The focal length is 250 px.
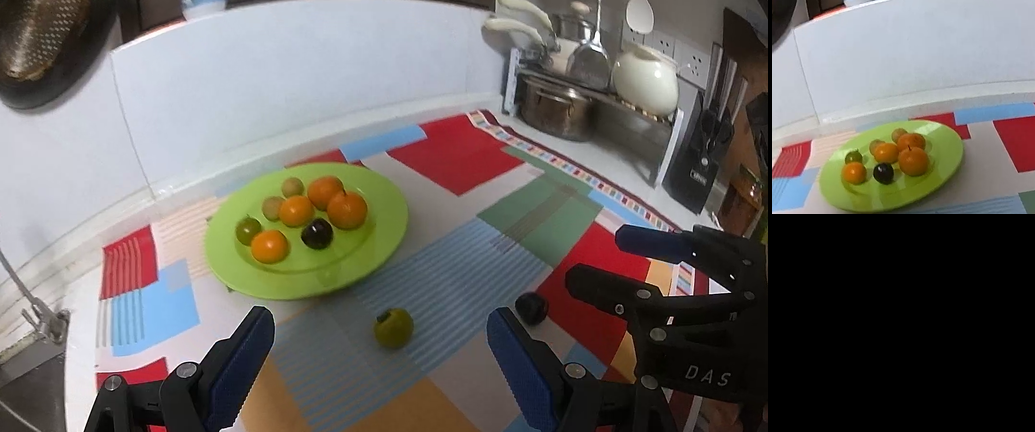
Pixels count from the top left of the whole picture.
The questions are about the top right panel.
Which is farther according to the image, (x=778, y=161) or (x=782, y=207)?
(x=778, y=161)

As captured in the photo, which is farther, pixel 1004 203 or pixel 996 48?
pixel 996 48

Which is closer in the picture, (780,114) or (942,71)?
(942,71)

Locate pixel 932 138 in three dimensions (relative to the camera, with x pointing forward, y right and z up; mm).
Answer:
(394, 46, -51)

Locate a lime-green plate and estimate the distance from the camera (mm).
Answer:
(945, 140), 373 mm

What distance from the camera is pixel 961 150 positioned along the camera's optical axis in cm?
33.0

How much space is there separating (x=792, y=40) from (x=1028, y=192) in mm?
478

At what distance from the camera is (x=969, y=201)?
265 mm

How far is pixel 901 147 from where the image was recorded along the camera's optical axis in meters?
0.36

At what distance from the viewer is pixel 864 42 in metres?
0.44

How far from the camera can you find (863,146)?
0.42 meters

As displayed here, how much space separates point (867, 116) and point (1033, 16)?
14.10 inches

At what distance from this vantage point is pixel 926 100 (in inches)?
18.54

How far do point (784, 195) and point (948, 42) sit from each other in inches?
14.94

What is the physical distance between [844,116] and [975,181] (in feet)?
1.00

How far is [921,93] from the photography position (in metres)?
0.47

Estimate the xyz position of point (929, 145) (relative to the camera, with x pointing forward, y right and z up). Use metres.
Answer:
(0.384, 0.041, -0.059)

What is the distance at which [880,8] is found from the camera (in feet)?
1.38
